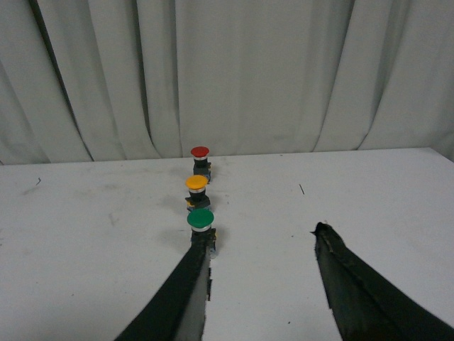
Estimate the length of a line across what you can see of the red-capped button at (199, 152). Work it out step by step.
Actual span ≈ 3.7 cm
Edges: (191, 152), (208, 152)
Span in pixels = 208 - 191 = 17 px
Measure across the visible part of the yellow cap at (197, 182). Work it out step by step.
Actual span ≈ 3.7 cm
Edges: (186, 182), (207, 182)
Span in pixels = 207 - 186 = 21 px
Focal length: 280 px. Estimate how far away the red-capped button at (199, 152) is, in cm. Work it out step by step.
Distance = focal length × actual span / span in pixels = 280 × 3.7 / 17 = 60.9 cm
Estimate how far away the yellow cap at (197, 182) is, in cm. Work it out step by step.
Distance = focal length × actual span / span in pixels = 280 × 3.7 / 21 = 49.3 cm
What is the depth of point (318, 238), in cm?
9.6
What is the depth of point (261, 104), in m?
0.64
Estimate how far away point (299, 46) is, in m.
0.57
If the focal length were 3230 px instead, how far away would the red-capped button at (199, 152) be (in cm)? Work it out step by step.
Distance = focal length × actual span / span in pixels = 3230 × 3.7 / 17 = 703.0 cm
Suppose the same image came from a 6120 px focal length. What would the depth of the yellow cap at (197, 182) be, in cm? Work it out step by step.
Distance = focal length × actual span / span in pixels = 6120 × 3.7 / 21 = 1078.3 cm
